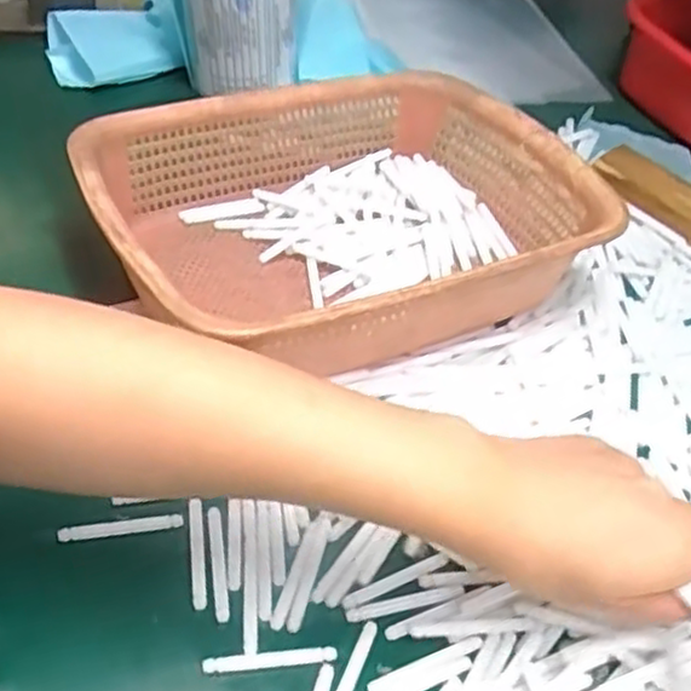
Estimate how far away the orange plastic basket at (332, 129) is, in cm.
49.6
